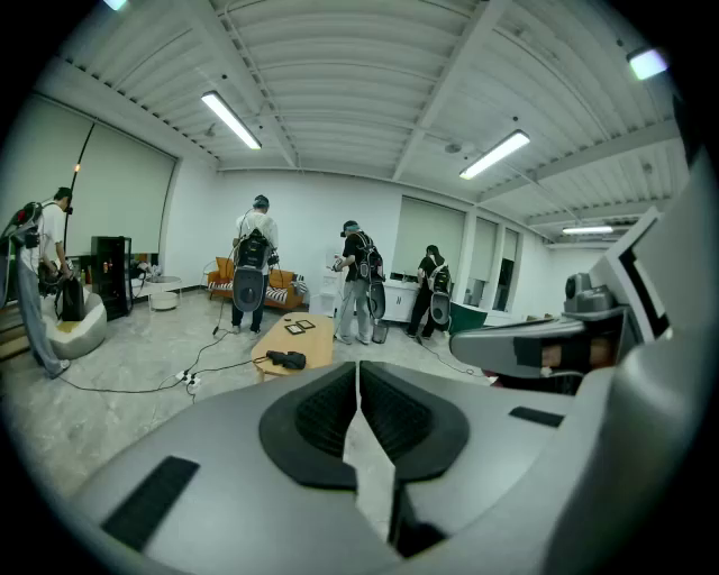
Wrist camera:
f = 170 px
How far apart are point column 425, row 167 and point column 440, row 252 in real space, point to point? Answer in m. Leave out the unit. 1.64
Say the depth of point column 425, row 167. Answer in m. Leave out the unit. 2.43
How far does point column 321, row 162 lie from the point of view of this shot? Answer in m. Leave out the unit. 2.60
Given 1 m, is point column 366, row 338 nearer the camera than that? no
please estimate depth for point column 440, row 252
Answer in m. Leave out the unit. 3.23
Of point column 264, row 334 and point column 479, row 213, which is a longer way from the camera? point column 479, row 213
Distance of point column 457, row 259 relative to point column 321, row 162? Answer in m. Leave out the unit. 3.30
